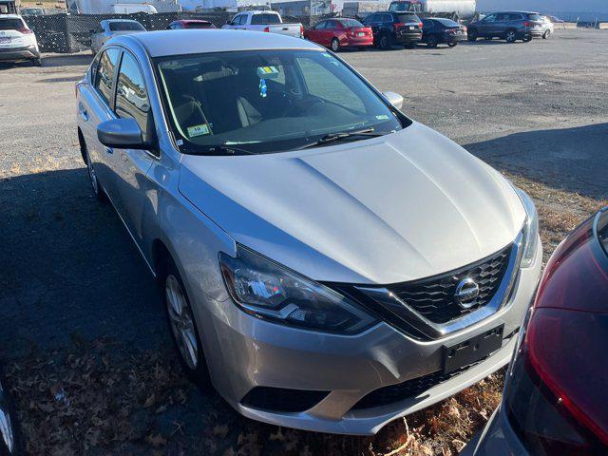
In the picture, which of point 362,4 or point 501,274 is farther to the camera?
point 362,4

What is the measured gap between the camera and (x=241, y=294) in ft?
7.14

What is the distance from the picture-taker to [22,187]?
19.4 ft

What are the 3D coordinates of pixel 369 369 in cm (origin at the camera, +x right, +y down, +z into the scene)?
(26, 55, 208)

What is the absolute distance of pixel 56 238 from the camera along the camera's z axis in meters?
4.68

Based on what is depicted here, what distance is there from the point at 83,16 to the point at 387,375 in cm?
2719

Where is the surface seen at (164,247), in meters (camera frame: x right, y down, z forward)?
(-0.73, 0.10, 2.80)

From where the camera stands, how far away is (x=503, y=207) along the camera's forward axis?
8.80ft

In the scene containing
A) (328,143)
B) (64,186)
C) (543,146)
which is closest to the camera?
(328,143)

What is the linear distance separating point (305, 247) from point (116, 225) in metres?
3.24

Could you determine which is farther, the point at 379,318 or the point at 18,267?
the point at 18,267

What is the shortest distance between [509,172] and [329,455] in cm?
471

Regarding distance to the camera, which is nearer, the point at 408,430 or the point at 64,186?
the point at 408,430

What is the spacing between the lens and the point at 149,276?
404 centimetres

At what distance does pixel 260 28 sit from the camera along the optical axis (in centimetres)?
2241

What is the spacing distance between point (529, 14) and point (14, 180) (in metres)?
32.8

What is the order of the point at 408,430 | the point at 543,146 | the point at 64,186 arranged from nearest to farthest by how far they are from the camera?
the point at 408,430
the point at 64,186
the point at 543,146

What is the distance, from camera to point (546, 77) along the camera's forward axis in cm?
1530

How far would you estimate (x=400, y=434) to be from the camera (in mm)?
2557

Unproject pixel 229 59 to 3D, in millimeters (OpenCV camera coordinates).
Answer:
(-505, -1142, 3592)

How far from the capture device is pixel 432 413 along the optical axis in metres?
2.70

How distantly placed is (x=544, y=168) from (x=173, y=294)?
5.21m

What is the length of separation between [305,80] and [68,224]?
2.63 metres
